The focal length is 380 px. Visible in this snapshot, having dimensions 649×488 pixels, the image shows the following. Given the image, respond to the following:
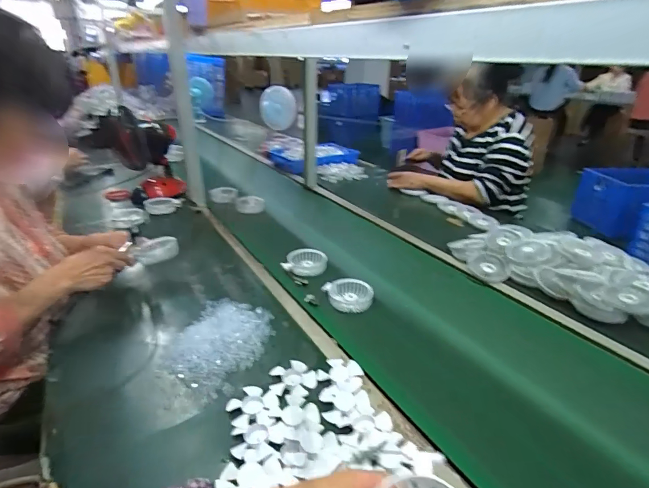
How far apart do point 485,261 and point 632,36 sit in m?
0.761

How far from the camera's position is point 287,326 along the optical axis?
73.8cm

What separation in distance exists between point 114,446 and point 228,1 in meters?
0.879

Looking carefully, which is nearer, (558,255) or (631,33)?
(631,33)

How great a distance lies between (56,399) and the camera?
59.6cm

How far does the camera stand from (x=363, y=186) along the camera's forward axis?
167.0cm

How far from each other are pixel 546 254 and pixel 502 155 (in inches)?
23.91

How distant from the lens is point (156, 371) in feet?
2.087

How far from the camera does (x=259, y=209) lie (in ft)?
4.381

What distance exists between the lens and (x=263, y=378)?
0.616 meters

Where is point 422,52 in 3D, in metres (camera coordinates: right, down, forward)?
(0.099, -0.192, 0.385)

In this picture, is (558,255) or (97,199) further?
(97,199)

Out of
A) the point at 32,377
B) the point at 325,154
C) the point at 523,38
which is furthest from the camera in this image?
the point at 325,154

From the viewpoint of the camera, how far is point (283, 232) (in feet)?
4.121

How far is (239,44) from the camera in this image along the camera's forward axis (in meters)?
0.781

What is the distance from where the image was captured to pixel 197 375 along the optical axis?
2.039 feet

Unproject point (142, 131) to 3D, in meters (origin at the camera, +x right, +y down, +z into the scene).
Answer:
(-0.661, -0.405, 1.386)

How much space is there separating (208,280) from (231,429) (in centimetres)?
43.2

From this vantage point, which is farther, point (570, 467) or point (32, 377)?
point (32, 377)

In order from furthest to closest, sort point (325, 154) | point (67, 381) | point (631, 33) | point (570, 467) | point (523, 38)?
1. point (325, 154)
2. point (67, 381)
3. point (570, 467)
4. point (523, 38)
5. point (631, 33)

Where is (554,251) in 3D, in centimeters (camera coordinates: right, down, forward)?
(55.8, 1.9, 92.8)

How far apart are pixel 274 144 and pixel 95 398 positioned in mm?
1849

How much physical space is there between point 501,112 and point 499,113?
0.033 feet
